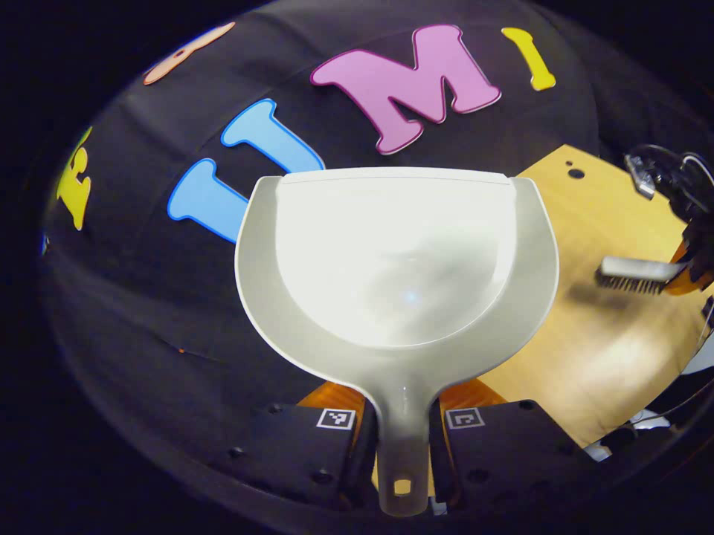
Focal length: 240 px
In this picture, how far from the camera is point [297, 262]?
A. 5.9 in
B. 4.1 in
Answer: A
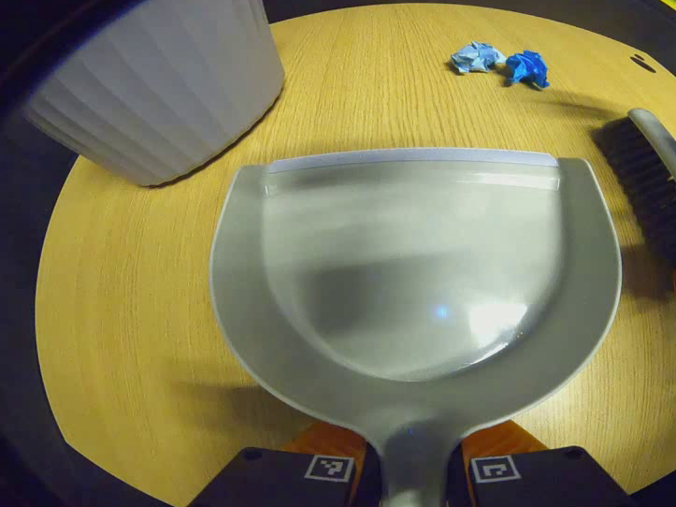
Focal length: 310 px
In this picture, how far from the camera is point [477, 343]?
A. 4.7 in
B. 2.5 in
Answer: A
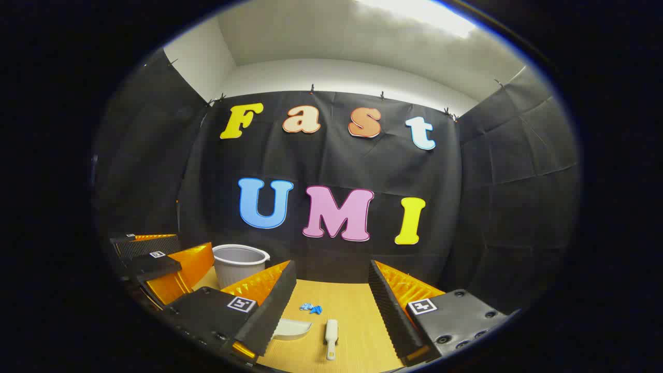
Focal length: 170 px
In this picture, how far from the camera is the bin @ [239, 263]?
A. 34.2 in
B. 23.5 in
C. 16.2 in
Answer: C
